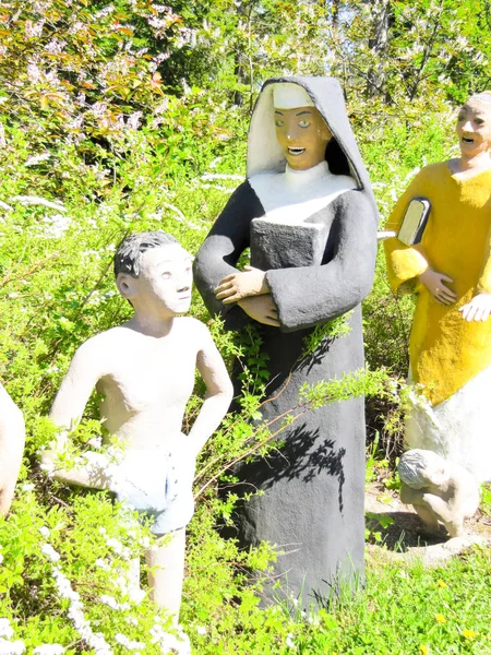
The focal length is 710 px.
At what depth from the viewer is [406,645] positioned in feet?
8.83

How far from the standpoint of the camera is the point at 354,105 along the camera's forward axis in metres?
7.29

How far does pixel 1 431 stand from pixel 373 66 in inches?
292

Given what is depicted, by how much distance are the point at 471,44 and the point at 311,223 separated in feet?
24.7

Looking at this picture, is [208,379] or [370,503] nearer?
[208,379]

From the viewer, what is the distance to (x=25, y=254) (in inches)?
123

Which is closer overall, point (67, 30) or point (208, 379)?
point (208, 379)

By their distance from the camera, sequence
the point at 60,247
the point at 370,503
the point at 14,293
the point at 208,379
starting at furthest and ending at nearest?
the point at 370,503
the point at 60,247
the point at 14,293
the point at 208,379

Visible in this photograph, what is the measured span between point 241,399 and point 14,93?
2.86 metres

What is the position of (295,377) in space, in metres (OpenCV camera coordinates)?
(0.19, 0.19, 2.64)

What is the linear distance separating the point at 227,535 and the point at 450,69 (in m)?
10.8

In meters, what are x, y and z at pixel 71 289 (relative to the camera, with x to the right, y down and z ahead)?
(-0.60, -0.13, 2.44)

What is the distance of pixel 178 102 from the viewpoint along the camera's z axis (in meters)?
2.45

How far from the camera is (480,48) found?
886cm

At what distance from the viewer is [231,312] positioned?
2.55 m

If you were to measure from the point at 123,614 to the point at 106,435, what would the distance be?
546 millimetres

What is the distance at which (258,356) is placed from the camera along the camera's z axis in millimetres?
2668

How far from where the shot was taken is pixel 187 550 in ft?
8.36

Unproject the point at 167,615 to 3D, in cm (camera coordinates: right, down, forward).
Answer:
(-21, 79, 194)

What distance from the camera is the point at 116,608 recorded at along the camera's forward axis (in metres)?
1.59

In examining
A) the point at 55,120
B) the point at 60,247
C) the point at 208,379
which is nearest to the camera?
the point at 208,379

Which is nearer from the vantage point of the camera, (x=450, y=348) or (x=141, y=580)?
(x=141, y=580)

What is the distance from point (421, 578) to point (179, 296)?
1938 mm
